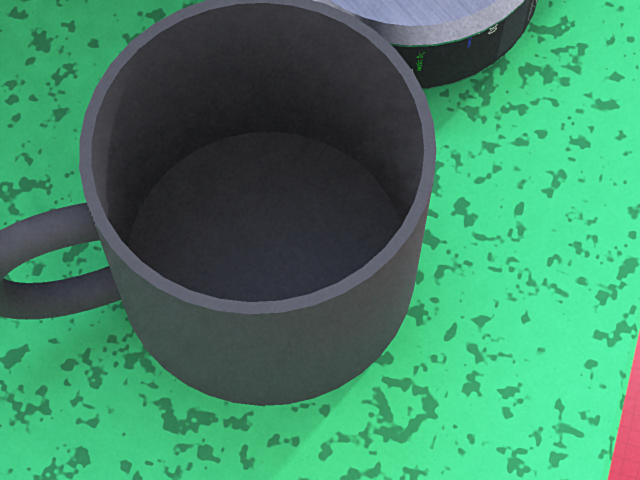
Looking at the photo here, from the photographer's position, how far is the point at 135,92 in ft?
1.233

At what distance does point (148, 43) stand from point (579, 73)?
0.489ft

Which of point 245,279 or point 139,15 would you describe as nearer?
point 245,279

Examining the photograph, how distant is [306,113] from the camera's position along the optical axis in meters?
0.419

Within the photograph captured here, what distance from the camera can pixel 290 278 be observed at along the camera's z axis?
416mm

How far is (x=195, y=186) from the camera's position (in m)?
0.427

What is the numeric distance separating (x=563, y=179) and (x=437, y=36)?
6.0 cm

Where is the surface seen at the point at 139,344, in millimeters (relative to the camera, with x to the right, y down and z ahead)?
(-52, 30, 412)

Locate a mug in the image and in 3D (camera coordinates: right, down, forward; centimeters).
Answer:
(246,199), at (-2.2, -1.2, 42.6)

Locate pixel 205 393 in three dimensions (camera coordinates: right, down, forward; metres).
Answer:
(-0.032, 0.043, 0.406)

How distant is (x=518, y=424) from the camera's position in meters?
0.404

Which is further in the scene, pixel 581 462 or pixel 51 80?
pixel 51 80

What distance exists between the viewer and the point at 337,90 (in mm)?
399

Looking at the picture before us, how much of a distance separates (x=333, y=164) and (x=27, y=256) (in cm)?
11.0

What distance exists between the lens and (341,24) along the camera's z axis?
1.201ft

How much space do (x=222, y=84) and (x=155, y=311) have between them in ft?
0.253

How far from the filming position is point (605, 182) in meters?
0.433
